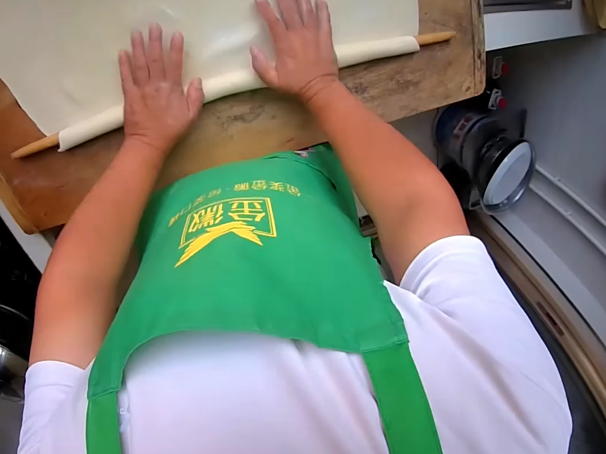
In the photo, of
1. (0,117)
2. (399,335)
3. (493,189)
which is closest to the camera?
(399,335)

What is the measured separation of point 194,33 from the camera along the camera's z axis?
0.421 metres

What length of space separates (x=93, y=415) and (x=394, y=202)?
33.2 centimetres

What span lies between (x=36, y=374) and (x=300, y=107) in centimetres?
51.5

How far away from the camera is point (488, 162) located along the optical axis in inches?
47.71

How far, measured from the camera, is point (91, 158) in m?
0.500

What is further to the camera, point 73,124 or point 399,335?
point 73,124

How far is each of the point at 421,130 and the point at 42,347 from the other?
1.753m

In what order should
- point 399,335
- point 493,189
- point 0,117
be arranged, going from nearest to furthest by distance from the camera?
point 399,335 → point 0,117 → point 493,189

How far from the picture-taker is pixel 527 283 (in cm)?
132.6

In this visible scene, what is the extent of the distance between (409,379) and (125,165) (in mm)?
381

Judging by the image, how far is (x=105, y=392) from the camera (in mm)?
199

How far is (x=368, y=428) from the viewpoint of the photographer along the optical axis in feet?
0.564

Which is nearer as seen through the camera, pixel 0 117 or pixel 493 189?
pixel 0 117

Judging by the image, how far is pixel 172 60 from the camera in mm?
408

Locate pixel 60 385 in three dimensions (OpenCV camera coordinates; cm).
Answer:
(-18.1, 13.6, 21.2)

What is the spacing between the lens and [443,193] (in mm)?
346

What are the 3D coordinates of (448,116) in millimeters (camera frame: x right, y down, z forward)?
(688, -470, 1473)

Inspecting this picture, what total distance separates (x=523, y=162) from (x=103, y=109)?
55.12 inches

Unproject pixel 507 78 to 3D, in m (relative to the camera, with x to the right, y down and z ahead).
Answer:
(0.867, -0.548, 1.179)

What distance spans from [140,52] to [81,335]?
0.356 metres

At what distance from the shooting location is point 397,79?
22.63 inches

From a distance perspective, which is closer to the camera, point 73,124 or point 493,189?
point 73,124
